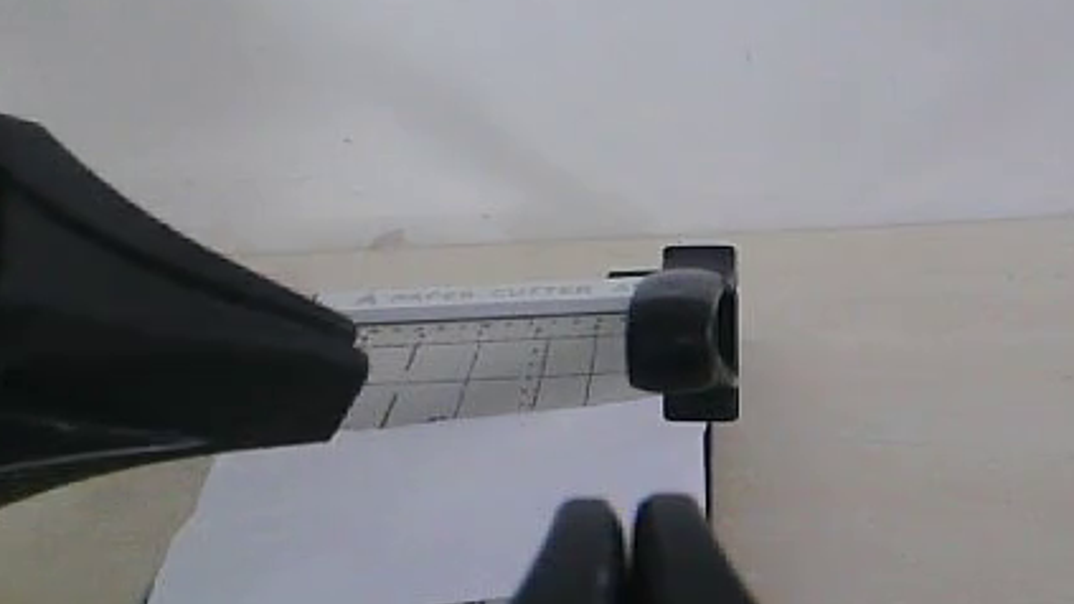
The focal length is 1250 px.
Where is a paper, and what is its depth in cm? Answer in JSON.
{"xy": [430, 513], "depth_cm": 42.8}
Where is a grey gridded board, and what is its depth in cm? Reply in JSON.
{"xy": [460, 354], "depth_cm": 52.7}
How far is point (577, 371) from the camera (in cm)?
50.5
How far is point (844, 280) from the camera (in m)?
0.634
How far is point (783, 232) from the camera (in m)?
0.692
